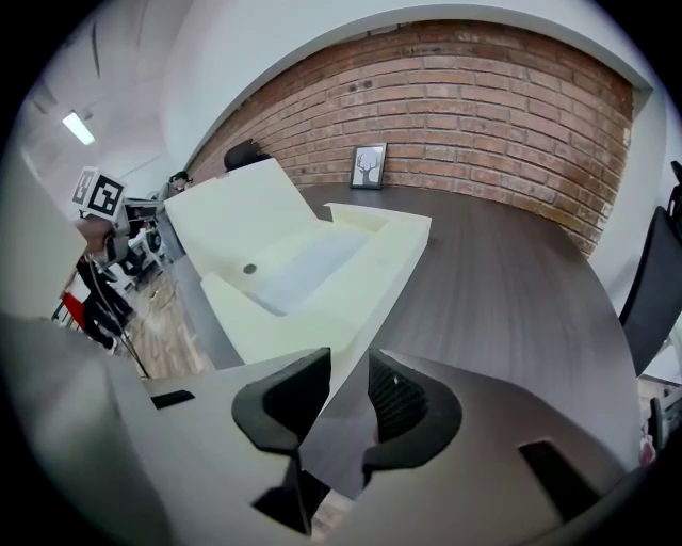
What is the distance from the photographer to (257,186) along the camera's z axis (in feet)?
1.093

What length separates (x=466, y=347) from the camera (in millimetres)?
139

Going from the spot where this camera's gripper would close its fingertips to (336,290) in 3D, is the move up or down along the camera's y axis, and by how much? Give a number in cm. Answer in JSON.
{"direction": "up", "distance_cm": 3.6}

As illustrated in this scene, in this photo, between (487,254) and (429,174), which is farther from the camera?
(429,174)

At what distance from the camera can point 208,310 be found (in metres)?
0.223

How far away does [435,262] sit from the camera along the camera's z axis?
24.5cm

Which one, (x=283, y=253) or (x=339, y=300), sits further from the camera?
(x=283, y=253)

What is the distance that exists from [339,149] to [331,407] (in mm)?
887

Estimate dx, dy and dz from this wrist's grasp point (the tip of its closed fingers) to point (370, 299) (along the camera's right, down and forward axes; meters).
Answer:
(0.026, -0.029, 0.037)

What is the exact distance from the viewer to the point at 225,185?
287 millimetres

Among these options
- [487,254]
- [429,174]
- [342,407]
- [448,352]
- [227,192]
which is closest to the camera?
[342,407]

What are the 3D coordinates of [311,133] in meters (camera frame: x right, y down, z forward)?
(-0.192, -0.709, 0.661)

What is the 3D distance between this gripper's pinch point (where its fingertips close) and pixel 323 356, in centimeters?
1.4

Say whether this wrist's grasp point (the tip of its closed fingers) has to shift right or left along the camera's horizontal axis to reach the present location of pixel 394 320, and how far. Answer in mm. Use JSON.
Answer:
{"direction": "right", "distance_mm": 60}

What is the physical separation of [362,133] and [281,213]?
53.0cm

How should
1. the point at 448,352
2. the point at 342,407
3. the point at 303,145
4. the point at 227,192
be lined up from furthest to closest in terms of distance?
the point at 303,145 > the point at 227,192 > the point at 448,352 > the point at 342,407

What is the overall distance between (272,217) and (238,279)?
175mm

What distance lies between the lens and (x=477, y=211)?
388 millimetres

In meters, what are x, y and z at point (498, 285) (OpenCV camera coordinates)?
(0.224, 0.019, 0.190)

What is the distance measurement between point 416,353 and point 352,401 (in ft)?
0.252

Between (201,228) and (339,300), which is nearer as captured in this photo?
(339,300)

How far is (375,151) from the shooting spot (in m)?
0.570

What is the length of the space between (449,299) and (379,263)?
106 millimetres

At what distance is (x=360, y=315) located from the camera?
0.435ft

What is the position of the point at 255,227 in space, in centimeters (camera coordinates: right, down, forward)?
(-21.2, -10.1, 32.6)

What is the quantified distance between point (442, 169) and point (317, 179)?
2.125 feet

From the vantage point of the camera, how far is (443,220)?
0.358 metres
